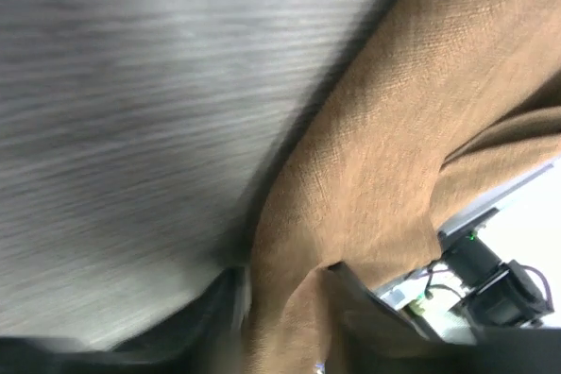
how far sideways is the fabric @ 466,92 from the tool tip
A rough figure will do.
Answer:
right: 3 inches
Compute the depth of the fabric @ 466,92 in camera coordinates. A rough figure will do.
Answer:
5 inches
